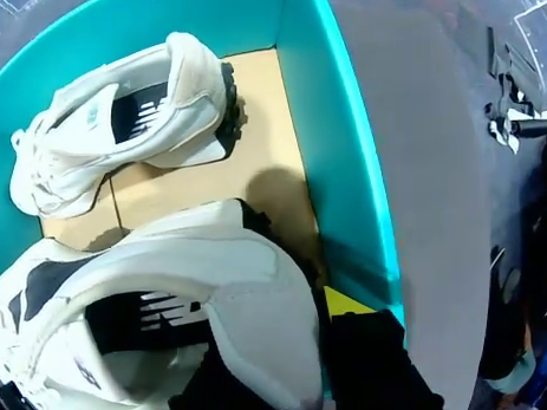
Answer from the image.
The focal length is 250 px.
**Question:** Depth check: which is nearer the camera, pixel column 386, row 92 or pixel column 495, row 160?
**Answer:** Pixel column 386, row 92.

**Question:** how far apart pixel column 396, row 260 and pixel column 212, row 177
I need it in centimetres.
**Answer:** About 18.4 cm.

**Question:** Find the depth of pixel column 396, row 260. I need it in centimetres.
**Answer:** About 12.2 cm.

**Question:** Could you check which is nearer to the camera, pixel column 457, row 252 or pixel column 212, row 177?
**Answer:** Pixel column 212, row 177.

